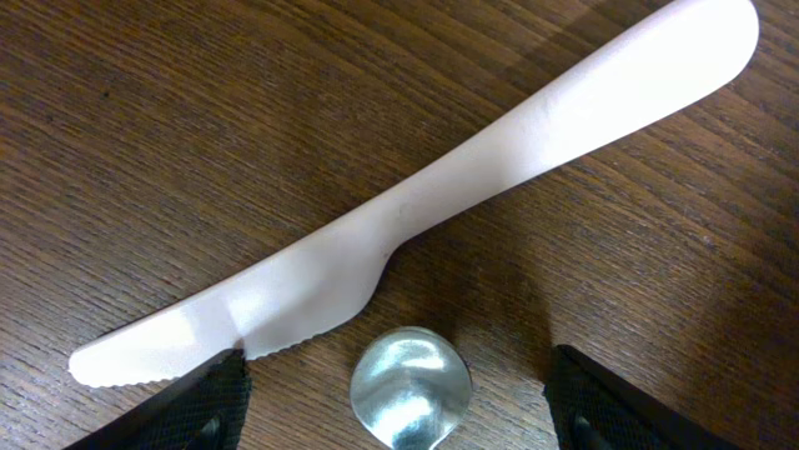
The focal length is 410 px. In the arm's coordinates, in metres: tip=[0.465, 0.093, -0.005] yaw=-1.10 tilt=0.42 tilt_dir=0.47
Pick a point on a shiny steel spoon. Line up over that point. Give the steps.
Shiny steel spoon: pixel (412, 381)
Spot straight below the gripper: (397, 369)
Error right in the image: about 0.004 m
Error up in the image: about -0.002 m
Image right, in the arm's axes = (cos(yaw), sin(yaw)) = (cos(-1.10), sin(-1.10)) = (0.454, -0.891)
Image up, in the arm's axes = (-sin(yaw), cos(yaw)) = (0.891, 0.454)
Move = error right * image right + error up * image up = 0.004 * (0.454, -0.891) + (-0.002) * (0.891, 0.454) = (0.000, -0.004) m
New position = tip + move = (0.465, 0.093) + (0.000, -0.004) = (0.465, 0.089) m
Length of the move = sqrt(0.000^2 + (-0.004)^2) = 0.004 m
Lined up before the move (within 0.02 m)? 0.004 < 0.02, so yes
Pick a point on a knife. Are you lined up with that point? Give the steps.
Knife: pixel (683, 51)
Spot straight below the gripper: (397, 369)
Error right in the image: about 0.065 m
Error up in the image: about 0.073 m
Image right, in the arm's axes = (cos(yaw), sin(yaw)) = (cos(-1.10), sin(-1.10)) = (0.454, -0.891)
Image up, in the arm's axes = (-sin(yaw), cos(yaw)) = (0.891, 0.454)
Move = error right * image right + error up * image up = 0.065 * (0.454, -0.891) + 0.073 * (0.891, 0.454) = (0.095, -0.025) m
New position = tip + move = (0.465, 0.093) + (0.095, -0.025) = (0.560, 0.068) m
Length of the move = sqrt(0.095^2 + (-0.025)^2) = 0.098 m
Lined up (within 0.02 m)? 0.098 >= 0.02, so no
